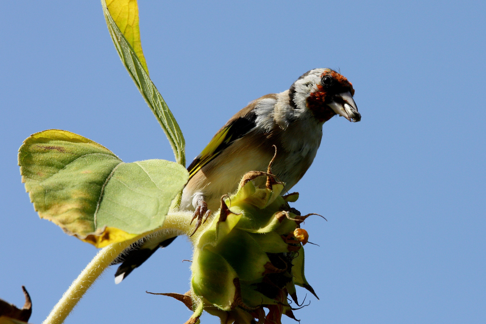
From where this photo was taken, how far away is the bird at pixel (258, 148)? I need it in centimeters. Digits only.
25
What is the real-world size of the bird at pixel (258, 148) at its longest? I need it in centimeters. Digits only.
12
